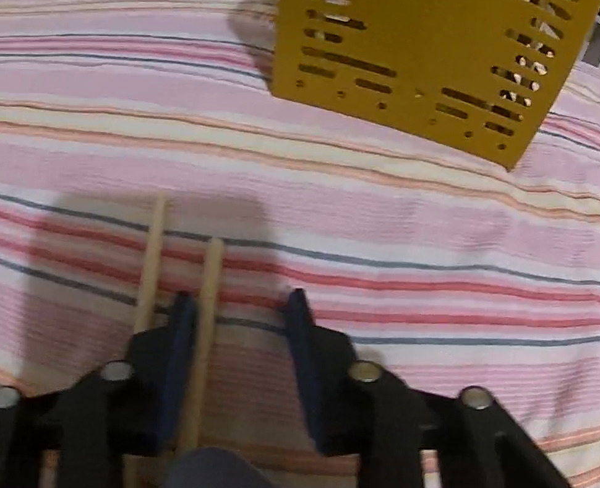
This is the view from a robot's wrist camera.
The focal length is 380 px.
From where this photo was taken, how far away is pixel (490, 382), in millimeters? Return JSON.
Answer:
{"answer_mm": 123}
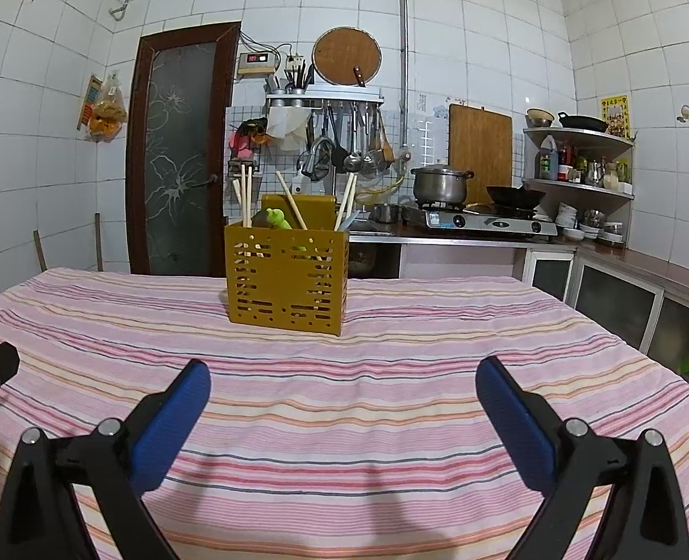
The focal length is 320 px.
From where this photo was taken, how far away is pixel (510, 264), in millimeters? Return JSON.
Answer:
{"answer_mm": 1330}
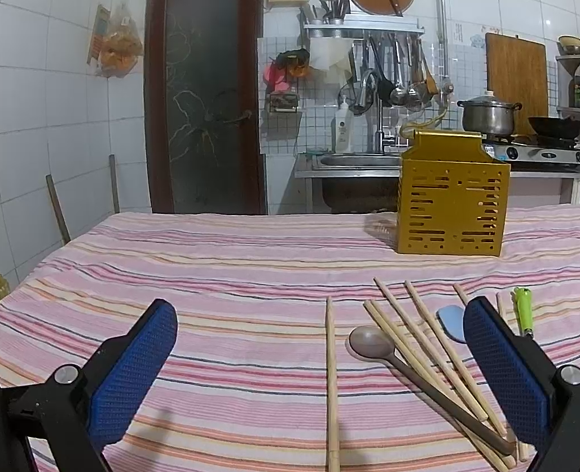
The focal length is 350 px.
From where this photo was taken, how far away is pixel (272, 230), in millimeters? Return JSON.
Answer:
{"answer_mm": 563}
